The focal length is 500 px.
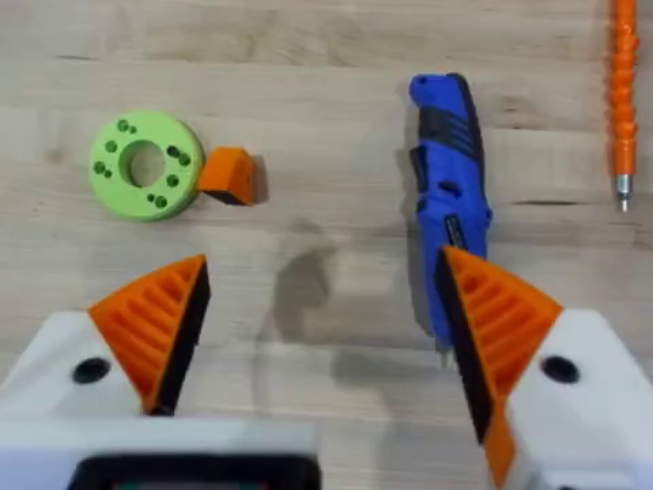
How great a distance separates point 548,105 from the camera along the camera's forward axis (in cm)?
40.6

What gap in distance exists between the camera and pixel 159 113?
393 mm

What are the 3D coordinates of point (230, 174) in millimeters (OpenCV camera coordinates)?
(-64, -46, 327)

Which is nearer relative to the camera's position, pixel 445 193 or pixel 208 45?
pixel 445 193

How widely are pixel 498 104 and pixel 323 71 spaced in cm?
14.5

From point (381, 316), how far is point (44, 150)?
315 mm

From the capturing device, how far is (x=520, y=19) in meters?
0.408

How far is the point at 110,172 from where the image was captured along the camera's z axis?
0.393m

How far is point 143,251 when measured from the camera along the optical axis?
1.339ft

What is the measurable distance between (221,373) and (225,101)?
225mm

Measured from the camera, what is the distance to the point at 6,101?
415 millimetres

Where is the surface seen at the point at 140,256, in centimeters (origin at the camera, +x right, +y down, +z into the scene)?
(-15.4, 1.0, 40.8)

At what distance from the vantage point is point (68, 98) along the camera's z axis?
1.358 feet

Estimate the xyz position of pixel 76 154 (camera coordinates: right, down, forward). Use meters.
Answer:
(-0.211, -0.076, 0.412)

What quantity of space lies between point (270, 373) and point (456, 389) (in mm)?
149

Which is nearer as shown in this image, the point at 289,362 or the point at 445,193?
the point at 445,193

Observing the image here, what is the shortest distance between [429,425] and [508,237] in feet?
0.532

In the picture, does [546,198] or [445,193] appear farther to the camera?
[546,198]

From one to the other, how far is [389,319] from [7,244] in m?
0.325

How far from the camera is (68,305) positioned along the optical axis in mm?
408

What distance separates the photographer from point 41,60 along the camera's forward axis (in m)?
0.415
